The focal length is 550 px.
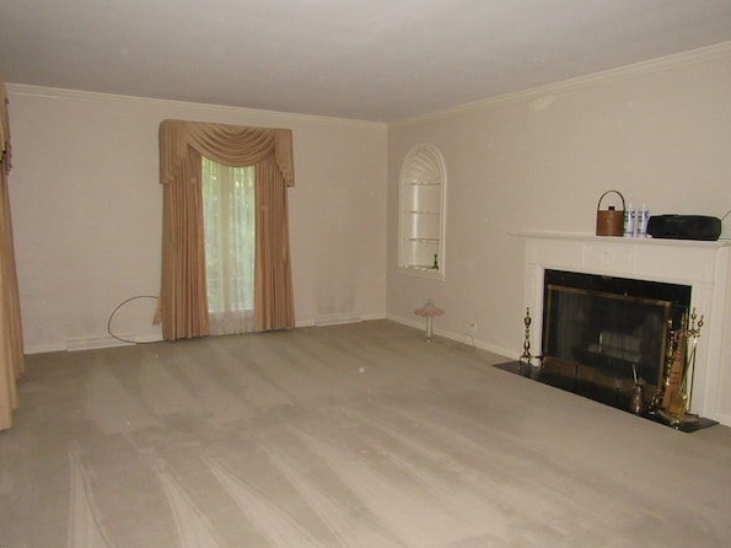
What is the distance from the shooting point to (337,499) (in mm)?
2779

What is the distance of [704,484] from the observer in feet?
9.70

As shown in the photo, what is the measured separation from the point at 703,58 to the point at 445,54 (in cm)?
178

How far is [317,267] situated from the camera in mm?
6956

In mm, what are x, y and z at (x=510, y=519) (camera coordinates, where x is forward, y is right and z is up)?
(2616, 697, -1179)

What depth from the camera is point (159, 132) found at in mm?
5865

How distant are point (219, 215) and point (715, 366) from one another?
492cm

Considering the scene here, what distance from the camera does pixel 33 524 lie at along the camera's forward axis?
254 cm

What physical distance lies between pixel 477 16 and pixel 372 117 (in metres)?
3.54

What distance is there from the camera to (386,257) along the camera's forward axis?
7455 millimetres

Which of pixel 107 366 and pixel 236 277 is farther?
pixel 236 277

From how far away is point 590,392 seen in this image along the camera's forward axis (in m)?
4.42

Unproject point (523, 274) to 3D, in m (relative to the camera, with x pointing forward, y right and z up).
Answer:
(5.32, 1.54, -0.01)

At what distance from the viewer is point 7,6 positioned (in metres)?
3.17

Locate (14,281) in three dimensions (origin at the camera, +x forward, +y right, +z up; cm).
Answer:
(473, -304, -7)

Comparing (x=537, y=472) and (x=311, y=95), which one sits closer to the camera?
(x=537, y=472)

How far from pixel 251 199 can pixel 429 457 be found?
160 inches

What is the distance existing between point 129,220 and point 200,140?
114cm

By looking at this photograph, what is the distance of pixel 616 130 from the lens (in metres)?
4.45

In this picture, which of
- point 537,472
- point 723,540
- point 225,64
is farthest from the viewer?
point 225,64

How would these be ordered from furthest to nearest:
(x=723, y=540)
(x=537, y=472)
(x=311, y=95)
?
(x=311, y=95) → (x=537, y=472) → (x=723, y=540)

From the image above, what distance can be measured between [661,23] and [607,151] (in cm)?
134

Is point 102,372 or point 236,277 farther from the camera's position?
point 236,277
